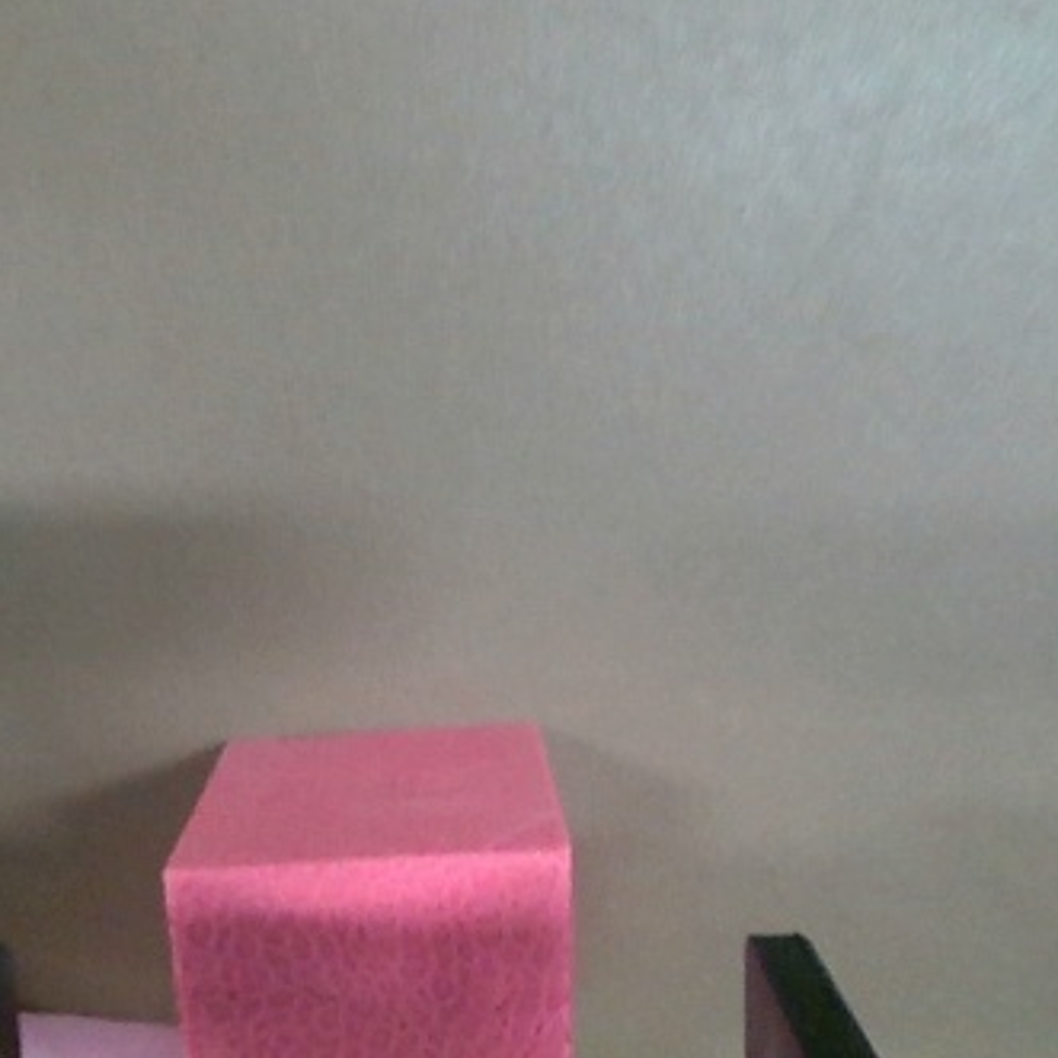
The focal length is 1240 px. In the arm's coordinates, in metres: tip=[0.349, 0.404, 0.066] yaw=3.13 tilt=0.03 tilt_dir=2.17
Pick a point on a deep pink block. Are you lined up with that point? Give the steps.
Deep pink block: at (372, 973)
Spot straight below the gripper: (389, 919)
Error right in the picture ≈ -0.003 m
Error up in the picture ≈ -0.008 m
Picture right, in the arm's axes = (cos(yaw), sin(yaw)) = (cos(3.13), sin(3.13)) = (-1.000, 0.012)
Picture up, in the arm's axes = (-sin(yaw), cos(yaw)) = (-0.012, -1.000)
Move = error right × picture right + error up × picture up = -0.003 × (-1.000, 0.012) + (-0.008) × (-0.012, -1.000) = (0.003, 0.008) m
Target = tip + move = (0.349, 0.404) + (0.003, 0.008) = (0.352, 0.412) m
Length of the move = √(0.003² + 0.008²) = 0.009 m
Lined up (within 0.02 m)? 0.009 < 0.02, so yes
